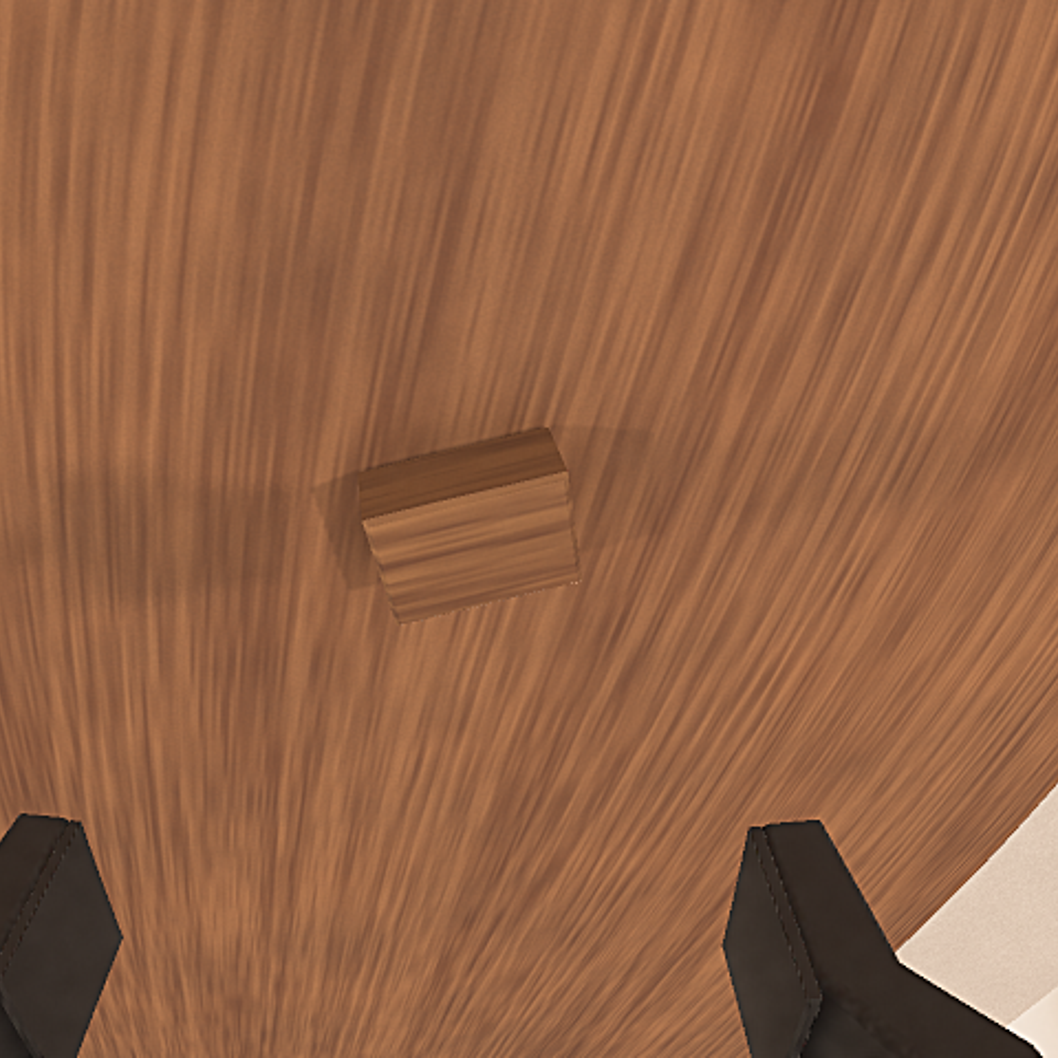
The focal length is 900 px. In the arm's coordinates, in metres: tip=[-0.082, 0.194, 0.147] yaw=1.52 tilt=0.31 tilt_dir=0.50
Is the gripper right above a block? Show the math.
Block: at (470, 525)
Going straight down, the gripper lands at: (356, 436)
Offset right in the picture ≈ 0.021 m
Offset up in the picture ≈ -0.012 m
Picture right, in the arm's axes = (cos(yaw), sin(yaw)) = (cos(1.52), sin(1.52)) = (0.051, 0.999)
Picture up, in the arm's axes = (-sin(yaw), cos(yaw)) = (-0.999, 0.051)
Move = offset right · picture right + offset up · picture up = 0.021 · (0.051, 0.999) + (-0.012) · (-0.999, 0.051) = (0.013, 0.020) m
Goal = tip + move = (-0.082, 0.194) + (0.013, 0.020) = (-0.069, 0.214) m
Length of the move = √(0.013² + 0.020²) = 0.024 m
Lined up (within 0.02 m)? 0.024 ≥ 0.02, so no
